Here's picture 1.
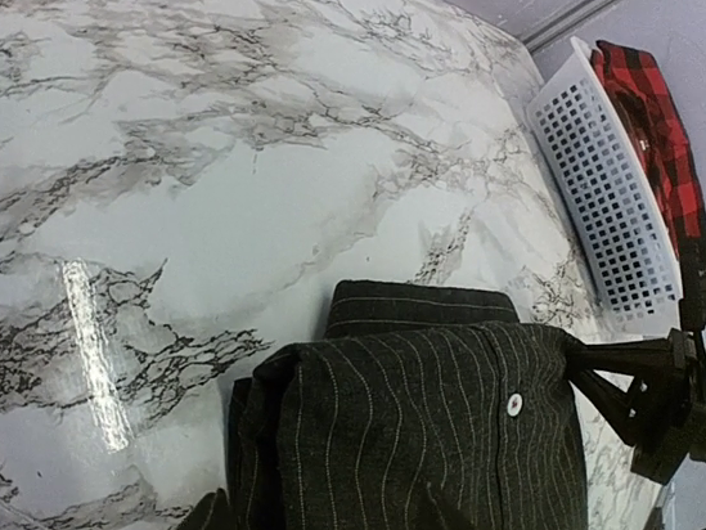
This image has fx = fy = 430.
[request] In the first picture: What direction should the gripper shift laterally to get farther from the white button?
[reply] left
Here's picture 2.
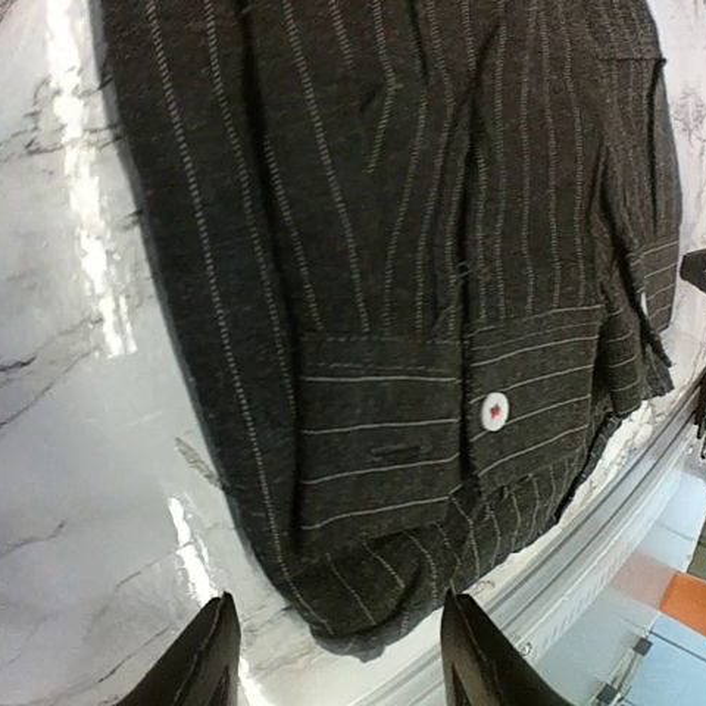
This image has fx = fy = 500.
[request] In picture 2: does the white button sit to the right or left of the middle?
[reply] right
